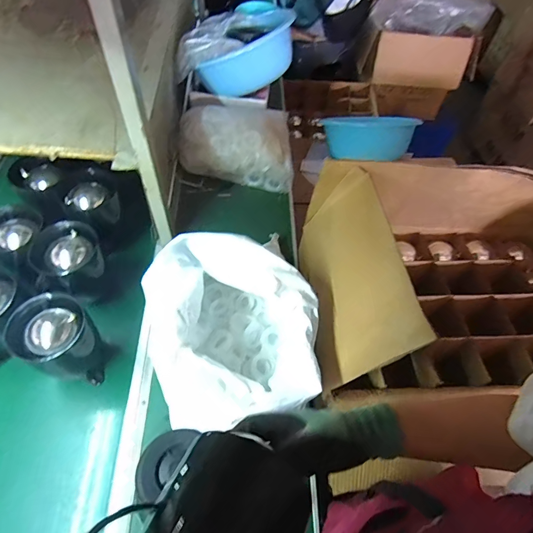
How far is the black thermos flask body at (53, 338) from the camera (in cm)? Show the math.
Endpoints: (0, 345), (105, 345)
Real size ≈ 20.8 cm
Size in the image = 105 - 0 = 105 px
Focal length ≈ 360 px
Distance = focal length × real size / size in the image = 360 × 20.8 / 105 = 71.3 cm
